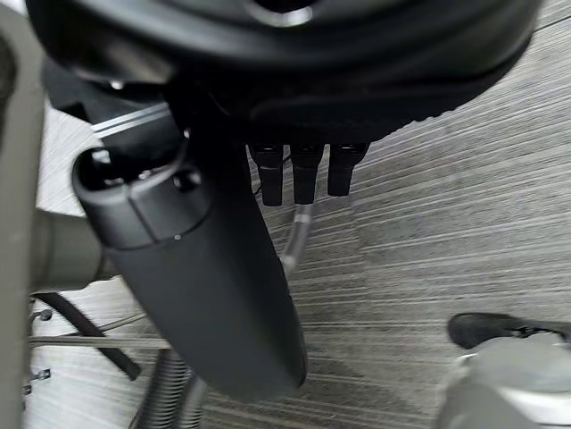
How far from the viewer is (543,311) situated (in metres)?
0.425

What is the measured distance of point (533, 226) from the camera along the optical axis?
0.441 m

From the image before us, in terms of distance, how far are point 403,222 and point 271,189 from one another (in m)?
0.457

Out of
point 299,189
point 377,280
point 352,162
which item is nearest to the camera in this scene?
point 352,162

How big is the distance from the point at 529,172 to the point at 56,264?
653 mm

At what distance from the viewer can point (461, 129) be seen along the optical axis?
1.678 feet

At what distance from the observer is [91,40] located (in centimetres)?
3.9

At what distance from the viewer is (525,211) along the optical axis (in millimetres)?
447

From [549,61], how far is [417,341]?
0.554 metres

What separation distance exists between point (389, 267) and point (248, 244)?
54.1 cm

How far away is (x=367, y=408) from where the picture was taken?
565mm

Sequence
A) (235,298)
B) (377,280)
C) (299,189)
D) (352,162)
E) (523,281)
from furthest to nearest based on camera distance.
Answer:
(377,280) → (523,281) → (299,189) → (352,162) → (235,298)

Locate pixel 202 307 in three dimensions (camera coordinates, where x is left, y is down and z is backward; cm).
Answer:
(2.0, 2.0, -6.1)

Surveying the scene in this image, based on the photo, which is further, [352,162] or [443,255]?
[443,255]

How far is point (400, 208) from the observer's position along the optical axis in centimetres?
55.1

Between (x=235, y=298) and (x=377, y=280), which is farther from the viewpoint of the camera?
(x=377, y=280)

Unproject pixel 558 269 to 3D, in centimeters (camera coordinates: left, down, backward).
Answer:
(-42.4, 8.2, -42.1)

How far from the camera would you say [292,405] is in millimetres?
645

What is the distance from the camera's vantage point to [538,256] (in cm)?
43.5

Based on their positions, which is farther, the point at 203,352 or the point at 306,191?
the point at 306,191

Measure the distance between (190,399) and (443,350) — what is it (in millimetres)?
438

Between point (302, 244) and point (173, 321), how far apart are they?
60.8cm

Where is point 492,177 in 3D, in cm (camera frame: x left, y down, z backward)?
(-35.8, -7.1, -47.5)
